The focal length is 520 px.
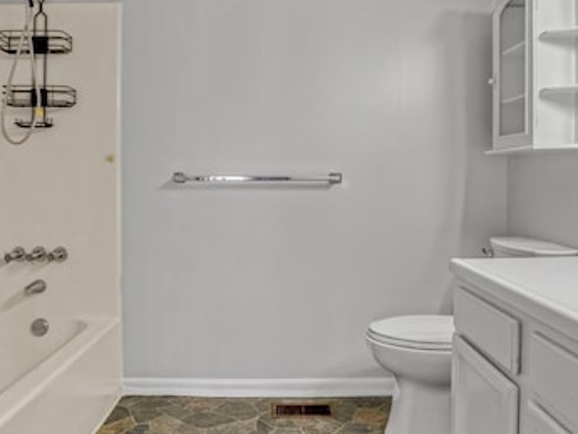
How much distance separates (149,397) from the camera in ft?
8.04

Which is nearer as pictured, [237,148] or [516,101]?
[516,101]

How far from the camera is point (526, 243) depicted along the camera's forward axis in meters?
2.08

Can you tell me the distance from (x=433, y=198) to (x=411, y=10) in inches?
34.4

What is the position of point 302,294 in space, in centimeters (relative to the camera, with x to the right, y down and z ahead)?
(6, 36, 249)

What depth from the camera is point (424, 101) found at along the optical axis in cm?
241

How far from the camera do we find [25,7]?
2.31 meters

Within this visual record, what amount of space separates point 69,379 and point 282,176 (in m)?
1.19

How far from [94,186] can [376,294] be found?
4.58 feet

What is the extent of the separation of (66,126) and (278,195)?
1.03m

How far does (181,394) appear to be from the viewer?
8.13 ft

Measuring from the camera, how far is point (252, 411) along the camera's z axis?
2.32 metres

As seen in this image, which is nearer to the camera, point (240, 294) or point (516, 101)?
point (516, 101)

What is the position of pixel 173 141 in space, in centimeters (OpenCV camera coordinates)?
(-54, -35, 240)

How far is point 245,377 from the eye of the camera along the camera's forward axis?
2.50 metres

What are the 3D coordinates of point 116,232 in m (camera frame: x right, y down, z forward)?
(-0.80, 0.07, 2.40)

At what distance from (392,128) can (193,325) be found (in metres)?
1.31

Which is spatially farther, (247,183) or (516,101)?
(247,183)

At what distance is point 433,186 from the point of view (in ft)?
8.03

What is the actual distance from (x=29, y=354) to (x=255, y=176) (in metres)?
1.29

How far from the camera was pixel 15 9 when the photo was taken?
2301 millimetres
